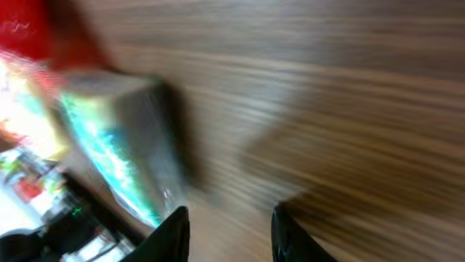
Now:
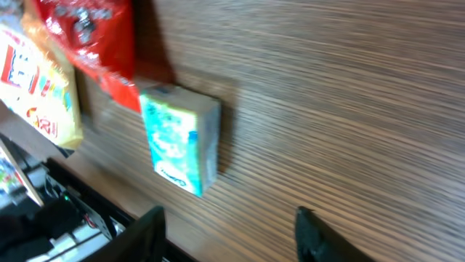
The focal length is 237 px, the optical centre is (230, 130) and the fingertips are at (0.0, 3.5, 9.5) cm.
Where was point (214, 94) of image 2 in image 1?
[148, 70]
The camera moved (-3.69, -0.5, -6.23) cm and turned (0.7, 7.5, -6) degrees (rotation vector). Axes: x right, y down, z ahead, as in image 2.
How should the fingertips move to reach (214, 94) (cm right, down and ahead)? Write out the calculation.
Match in image 1: (148, 70)
Lens distortion: small
With the camera's turn undone = (148, 70) rotated by (-0.7, -7.5, 6) degrees = (119, 60)
Shift in x = 119 - 214 = -95 px
Pixels from centre = 119 - 230 = -111 px
Depth = (focal length · move right - pixels from centre · move ahead) / shift = (237 · (-3.69) - (-111) · (-6.23)) / (-95) = (-874.53 - 691.53) / (-95) = -1566.06 / (-95) = 16.5 cm
Right of the camera = (x - centre x) · depth / focal length = (214 - 230) · 16.5 / 237 = -1.1 cm
Down from the camera = (y - centre y) · depth / focal length = (94 - 130) · 16.5 / 237 = -2.5 cm
From the fingertips = (right, down, depth) - fingertips = (-1.1, -2.5, 16.5) - (0.0, 3.5, 9.5) = (-1.1, -6.0, 7.0) cm
Is that point where the fingertips would close? no
